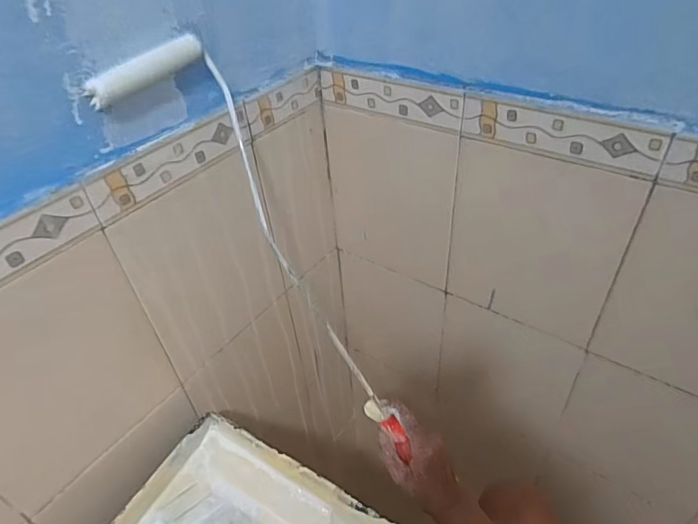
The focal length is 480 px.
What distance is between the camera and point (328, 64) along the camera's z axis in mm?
599

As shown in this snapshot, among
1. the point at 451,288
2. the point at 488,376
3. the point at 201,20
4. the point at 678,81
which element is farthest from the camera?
the point at 488,376

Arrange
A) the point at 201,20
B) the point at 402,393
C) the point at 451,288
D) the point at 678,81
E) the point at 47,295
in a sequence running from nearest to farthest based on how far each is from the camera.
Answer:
1. the point at 678,81
2. the point at 201,20
3. the point at 47,295
4. the point at 451,288
5. the point at 402,393

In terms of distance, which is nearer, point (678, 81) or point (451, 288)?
point (678, 81)

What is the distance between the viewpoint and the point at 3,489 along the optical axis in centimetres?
53.7

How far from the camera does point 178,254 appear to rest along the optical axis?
20.90 inches

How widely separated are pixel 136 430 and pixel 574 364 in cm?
56.9

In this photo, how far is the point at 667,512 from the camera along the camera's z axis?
2.508 feet

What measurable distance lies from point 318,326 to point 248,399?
0.560ft

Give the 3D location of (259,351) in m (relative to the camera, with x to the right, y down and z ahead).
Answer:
(-0.134, 0.134, 0.720)

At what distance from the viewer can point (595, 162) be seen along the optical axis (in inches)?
18.52

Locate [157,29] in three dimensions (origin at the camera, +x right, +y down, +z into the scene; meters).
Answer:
(-0.173, -0.210, 0.433)

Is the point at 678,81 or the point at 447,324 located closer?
the point at 678,81

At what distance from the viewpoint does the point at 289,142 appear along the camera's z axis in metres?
0.621

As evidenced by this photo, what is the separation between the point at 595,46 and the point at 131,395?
2.185 feet

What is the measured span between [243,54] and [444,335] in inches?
19.79

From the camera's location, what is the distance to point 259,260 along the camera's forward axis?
64.1 centimetres

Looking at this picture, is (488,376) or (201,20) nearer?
(201,20)

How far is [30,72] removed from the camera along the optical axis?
0.363 m

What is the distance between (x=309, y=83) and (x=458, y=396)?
57.4cm

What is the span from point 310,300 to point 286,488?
290 mm

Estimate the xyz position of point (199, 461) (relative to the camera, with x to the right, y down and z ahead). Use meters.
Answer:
(-0.187, 0.250, 0.600)

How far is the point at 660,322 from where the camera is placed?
52.2 centimetres
